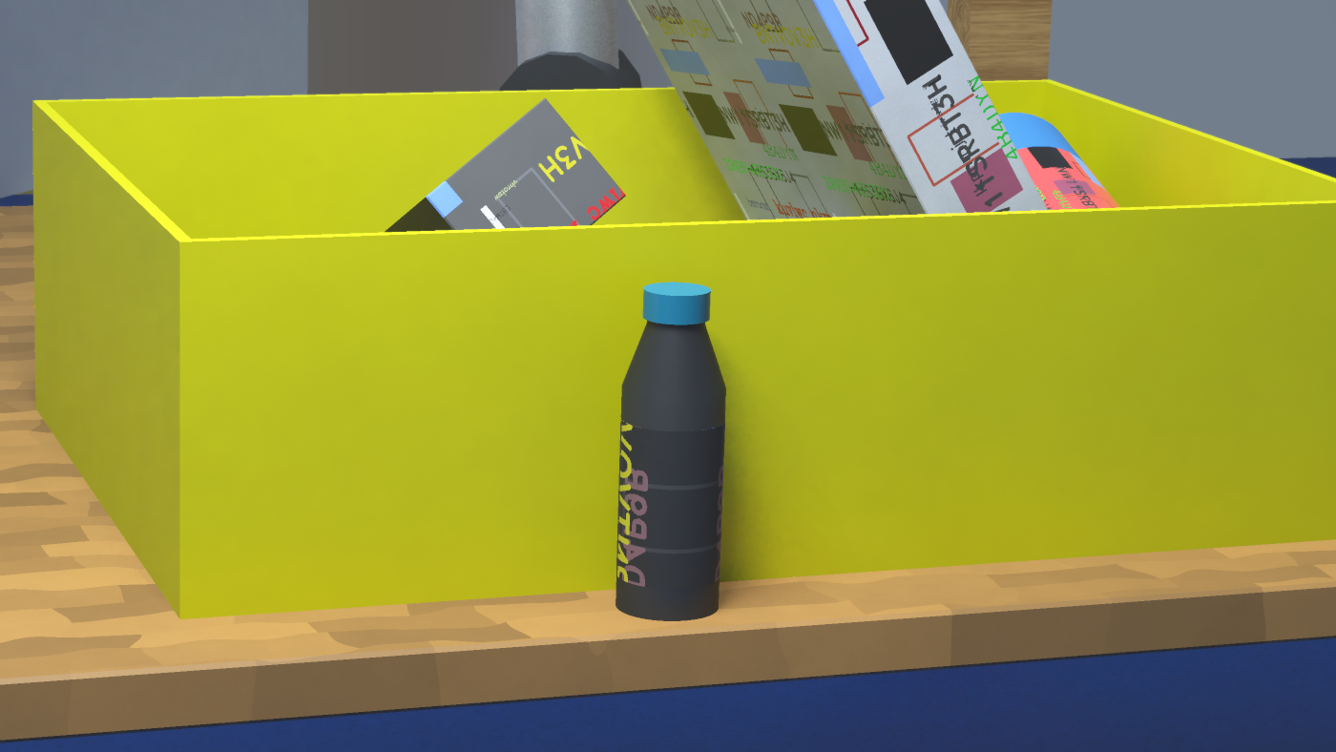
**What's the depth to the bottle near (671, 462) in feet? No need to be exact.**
That's 5 feet.

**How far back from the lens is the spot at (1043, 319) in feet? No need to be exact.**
I'd say 5 feet.

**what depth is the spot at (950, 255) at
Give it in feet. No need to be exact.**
Roughly 5 feet from the viewpoint.

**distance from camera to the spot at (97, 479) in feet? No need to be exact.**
Estimated at 6 feet.

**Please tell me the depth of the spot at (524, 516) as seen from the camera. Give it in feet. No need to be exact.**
It's roughly 5 feet from the lens.

